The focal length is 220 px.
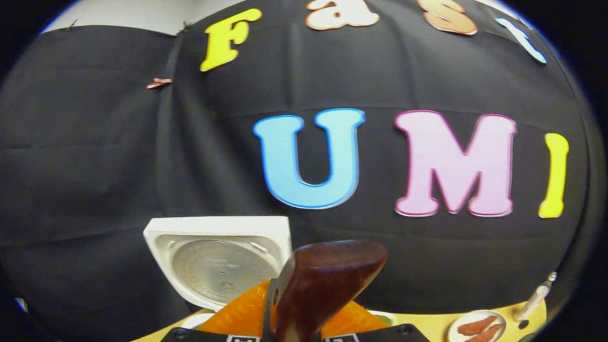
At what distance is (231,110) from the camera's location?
2.108 feet

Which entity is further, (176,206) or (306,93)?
(176,206)

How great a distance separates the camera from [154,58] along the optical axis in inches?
25.71

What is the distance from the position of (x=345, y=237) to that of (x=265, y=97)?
1.715 feet

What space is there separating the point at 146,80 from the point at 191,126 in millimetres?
421

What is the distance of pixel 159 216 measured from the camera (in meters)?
0.737

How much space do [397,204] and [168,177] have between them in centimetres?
80.5

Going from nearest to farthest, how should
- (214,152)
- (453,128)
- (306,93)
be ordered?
(453,128) → (306,93) → (214,152)

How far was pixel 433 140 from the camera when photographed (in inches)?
17.80

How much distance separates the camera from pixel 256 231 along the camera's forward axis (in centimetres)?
24.4

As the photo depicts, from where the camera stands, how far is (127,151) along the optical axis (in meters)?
0.692

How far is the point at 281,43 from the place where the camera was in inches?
21.92

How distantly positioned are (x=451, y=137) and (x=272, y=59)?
1.872 feet

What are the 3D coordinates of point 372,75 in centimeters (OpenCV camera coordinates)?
(18.6, -29.2, 49.6)

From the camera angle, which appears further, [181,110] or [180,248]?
[181,110]

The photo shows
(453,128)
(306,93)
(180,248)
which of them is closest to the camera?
(180,248)

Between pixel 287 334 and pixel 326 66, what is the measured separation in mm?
637

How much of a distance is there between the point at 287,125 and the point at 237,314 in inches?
22.19

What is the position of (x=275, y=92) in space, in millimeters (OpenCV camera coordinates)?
(-82, -269, 591)

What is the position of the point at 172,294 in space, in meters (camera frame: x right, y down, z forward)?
(-0.631, 0.674, 0.703)

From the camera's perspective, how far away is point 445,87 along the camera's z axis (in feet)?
1.395

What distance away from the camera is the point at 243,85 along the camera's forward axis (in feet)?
2.022

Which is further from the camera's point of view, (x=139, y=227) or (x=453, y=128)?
(x=139, y=227)
